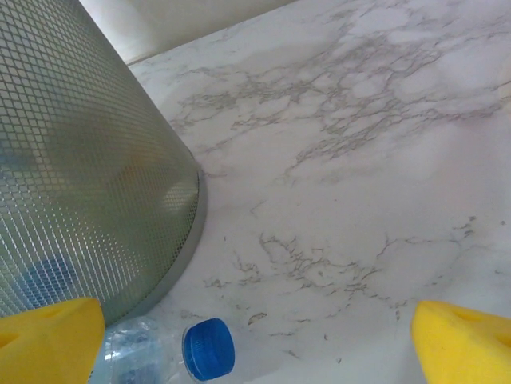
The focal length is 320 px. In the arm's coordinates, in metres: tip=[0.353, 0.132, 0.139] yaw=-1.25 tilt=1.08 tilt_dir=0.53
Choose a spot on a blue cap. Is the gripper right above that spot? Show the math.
Blue cap: pixel (208, 346)
Where the gripper would land: (332, 365)
Offset right in the image ≈ -0.061 m
Offset up in the image ≈ 0.008 m
Image right, in the arm's axes = (cos(yaw), sin(yaw)) = (cos(-1.25), sin(-1.25)) = (0.315, -0.949)
Image up, in the arm's axes = (-sin(yaw), cos(yaw)) = (0.949, 0.315)
Move = offset right * image right + offset up * image up = -0.061 * (0.315, -0.949) + 0.008 * (0.949, 0.315) = (-0.012, 0.060) m
Goal = tip + move = (0.353, 0.132) + (-0.012, 0.060) = (0.341, 0.192) m
Length of the move = sqrt((-0.012)^2 + 0.060^2) = 0.061 m
Lined up (within 0.02 m)? 0.061 >= 0.02, so no
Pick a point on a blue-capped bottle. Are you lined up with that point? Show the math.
Blue-capped bottle: pixel (142, 351)
Where the gripper would land: (332, 365)
Offset right in the image ≈ -0.126 m
Offset up in the image ≈ 0.010 m
Image right, in the arm's axes = (cos(yaw), sin(yaw)) = (cos(-1.25), sin(-1.25)) = (0.315, -0.949)
Image up, in the arm's axes = (-sin(yaw), cos(yaw)) = (0.949, 0.315)
Move = offset right * image right + offset up * image up = -0.126 * (0.315, -0.949) + 0.010 * (0.949, 0.315) = (-0.030, 0.123) m
Goal = tip + move = (0.353, 0.132) + (-0.030, 0.123) = (0.323, 0.255) m
Length of the move = sqrt((-0.030)^2 + 0.123^2) = 0.127 m
Lined up (within 0.02 m)? 0.127 >= 0.02, so no
